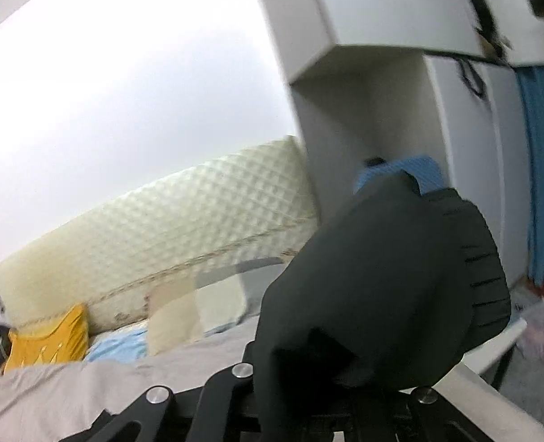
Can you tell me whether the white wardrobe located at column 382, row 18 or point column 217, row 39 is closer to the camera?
the white wardrobe located at column 382, row 18
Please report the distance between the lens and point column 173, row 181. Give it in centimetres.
104.1 cm
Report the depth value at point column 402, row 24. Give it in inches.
25.2 in
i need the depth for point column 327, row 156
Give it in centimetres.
115.6 cm
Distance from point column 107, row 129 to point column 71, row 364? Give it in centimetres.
96.6 cm
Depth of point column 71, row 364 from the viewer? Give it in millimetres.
726 mm
